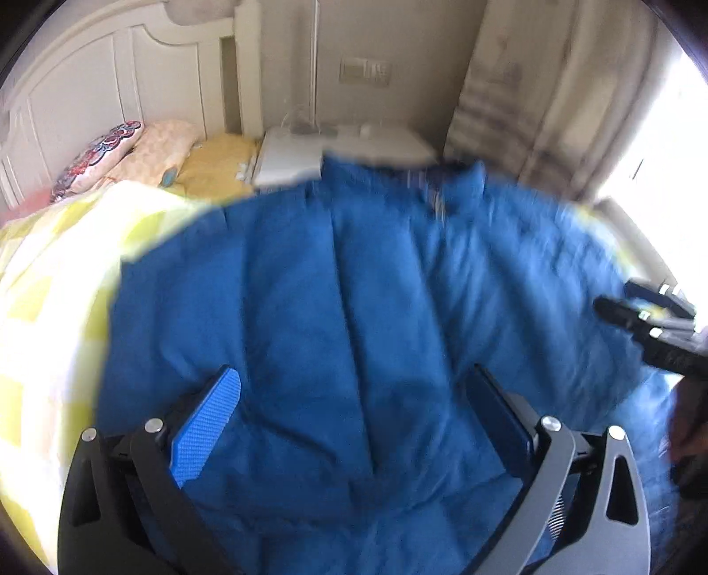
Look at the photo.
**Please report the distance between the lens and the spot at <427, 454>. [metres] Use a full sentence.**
The camera sees the spot at <427, 454> at a depth of 0.120 meters.

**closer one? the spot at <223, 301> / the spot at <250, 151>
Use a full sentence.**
Between the spot at <223, 301> and the spot at <250, 151>, the lens is nearest to the spot at <223, 301>.

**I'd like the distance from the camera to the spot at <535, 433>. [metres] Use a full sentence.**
The camera is separated from the spot at <535, 433> by 0.062 meters.

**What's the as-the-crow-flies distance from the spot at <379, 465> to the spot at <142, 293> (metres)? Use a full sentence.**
The vector from the spot at <379, 465> to the spot at <142, 293> has a length of 0.187 meters.

